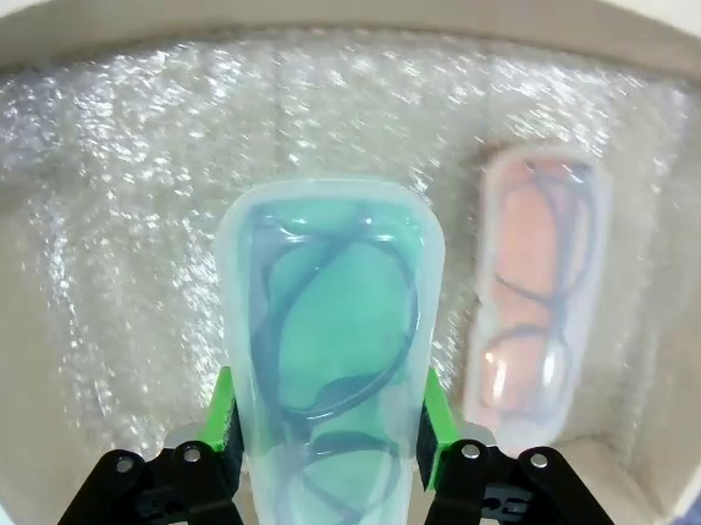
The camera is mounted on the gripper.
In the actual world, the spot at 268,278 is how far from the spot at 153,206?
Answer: 10.5 cm
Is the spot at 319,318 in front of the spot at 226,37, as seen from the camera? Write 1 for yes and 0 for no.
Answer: 1
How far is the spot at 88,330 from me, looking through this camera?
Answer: 20.0 cm
